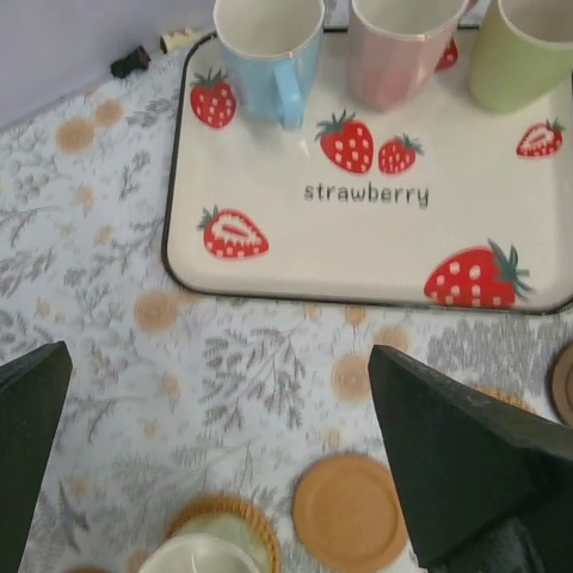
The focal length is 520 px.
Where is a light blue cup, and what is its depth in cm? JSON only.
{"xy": [269, 30], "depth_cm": 41.4}
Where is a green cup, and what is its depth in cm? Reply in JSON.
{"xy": [515, 78], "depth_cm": 39.8}
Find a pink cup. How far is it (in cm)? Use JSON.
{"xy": [381, 38], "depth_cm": 36.5}
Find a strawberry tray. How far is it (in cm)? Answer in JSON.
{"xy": [413, 205], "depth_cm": 44.8}
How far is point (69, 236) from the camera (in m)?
0.49
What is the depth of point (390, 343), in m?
0.43
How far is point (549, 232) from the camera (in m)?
0.43
